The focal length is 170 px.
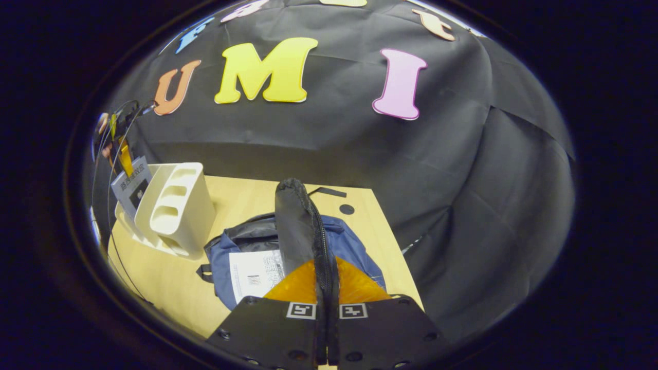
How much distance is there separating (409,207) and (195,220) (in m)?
0.898

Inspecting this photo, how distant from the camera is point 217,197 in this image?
23.12 inches

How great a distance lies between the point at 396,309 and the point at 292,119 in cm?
61.5

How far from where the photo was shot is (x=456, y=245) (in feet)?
2.153

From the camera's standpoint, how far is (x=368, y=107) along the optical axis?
0.484 meters

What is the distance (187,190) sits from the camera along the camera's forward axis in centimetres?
32.1

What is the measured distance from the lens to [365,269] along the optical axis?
379 mm

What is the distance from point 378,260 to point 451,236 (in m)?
0.564

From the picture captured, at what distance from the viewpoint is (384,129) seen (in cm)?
53.7

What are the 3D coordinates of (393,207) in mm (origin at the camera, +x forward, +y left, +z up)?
(795, -335, -33)

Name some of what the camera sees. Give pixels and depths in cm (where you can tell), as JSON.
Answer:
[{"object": "table", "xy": [164, 280]}, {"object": "schoolbag", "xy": [349, 241], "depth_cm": 44.8}]

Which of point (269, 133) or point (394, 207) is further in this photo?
point (394, 207)

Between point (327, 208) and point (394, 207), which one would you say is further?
point (394, 207)

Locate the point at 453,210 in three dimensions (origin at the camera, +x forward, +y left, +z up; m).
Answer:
(0.716, -0.680, -0.055)

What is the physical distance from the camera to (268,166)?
0.657 metres

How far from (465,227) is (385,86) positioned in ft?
2.592

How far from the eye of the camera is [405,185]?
70.5cm

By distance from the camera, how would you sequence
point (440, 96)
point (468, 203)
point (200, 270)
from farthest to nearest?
1. point (468, 203)
2. point (440, 96)
3. point (200, 270)
